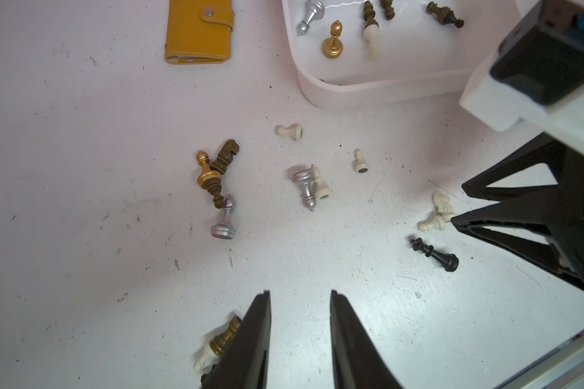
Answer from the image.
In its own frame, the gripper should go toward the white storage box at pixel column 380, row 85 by eight centimetres right and six centimetres up.
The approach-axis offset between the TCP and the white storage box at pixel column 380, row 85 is seventeen centimetres.
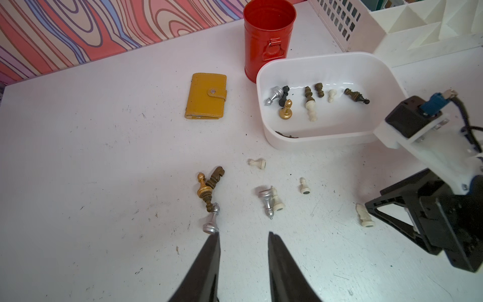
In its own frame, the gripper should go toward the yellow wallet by seven centimetres left and two centimetres up.
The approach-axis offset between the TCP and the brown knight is eighteen centimetres.
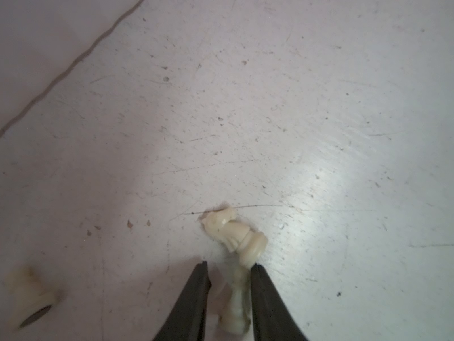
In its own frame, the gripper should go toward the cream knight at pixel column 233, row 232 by zero centimetres right and two centimetres up.
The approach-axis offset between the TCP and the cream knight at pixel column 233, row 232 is one centimetre.
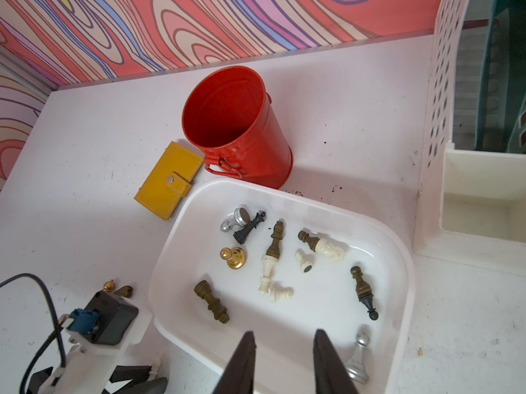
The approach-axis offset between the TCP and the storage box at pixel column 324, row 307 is thirteen centimetres.
